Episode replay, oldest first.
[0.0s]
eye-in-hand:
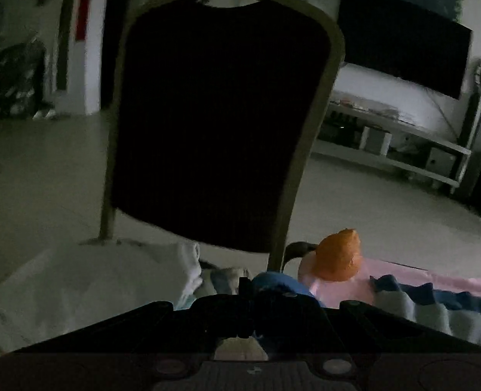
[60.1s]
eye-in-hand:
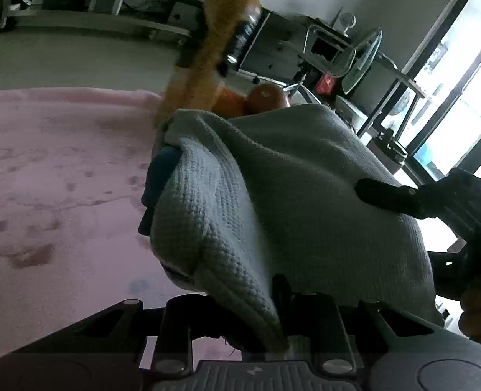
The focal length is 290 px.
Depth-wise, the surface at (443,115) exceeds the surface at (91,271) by one hundred eighty-one centimetres.
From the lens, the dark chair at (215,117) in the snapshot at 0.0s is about forty-four centimetres away.
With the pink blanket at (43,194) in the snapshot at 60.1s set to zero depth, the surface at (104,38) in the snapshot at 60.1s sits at one hundred forty-one centimetres.
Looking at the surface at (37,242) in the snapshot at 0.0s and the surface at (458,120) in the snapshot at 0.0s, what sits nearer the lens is the surface at (37,242) in the snapshot at 0.0s.
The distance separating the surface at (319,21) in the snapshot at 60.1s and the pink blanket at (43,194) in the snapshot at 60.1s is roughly two hundred eighty-five centimetres.
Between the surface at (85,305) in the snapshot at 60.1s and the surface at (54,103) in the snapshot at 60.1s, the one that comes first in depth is the surface at (85,305) in the snapshot at 60.1s.
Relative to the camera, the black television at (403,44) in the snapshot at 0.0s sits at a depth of one hundred seventy-nine centimetres.
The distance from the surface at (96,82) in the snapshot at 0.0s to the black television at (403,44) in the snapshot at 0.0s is three hundred eighteen centimetres.
